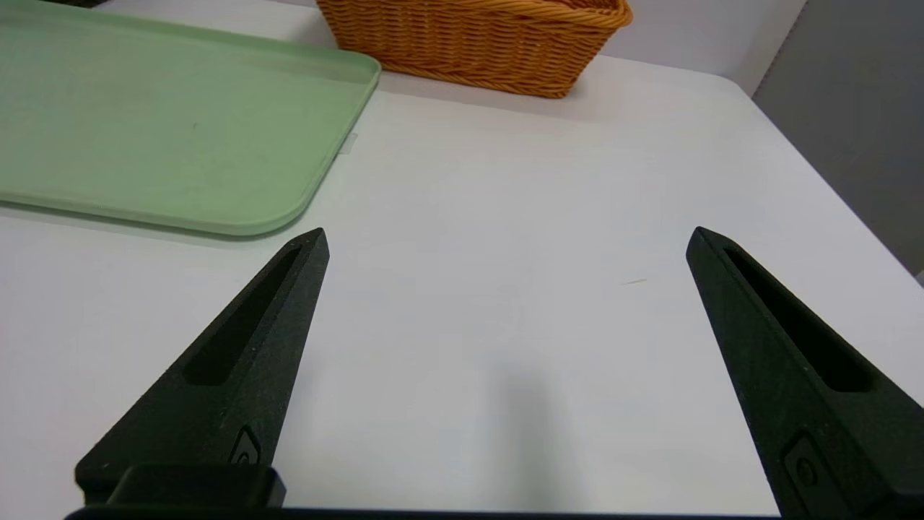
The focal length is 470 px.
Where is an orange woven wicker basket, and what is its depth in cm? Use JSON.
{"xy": [476, 43], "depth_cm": 41.0}
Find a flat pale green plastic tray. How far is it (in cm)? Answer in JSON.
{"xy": [159, 130], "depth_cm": 31.9}
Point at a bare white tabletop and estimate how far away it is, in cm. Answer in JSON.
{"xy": [505, 217], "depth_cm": 30.6}
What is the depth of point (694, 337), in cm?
25.1
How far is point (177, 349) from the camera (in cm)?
20.4
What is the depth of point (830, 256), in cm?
32.5
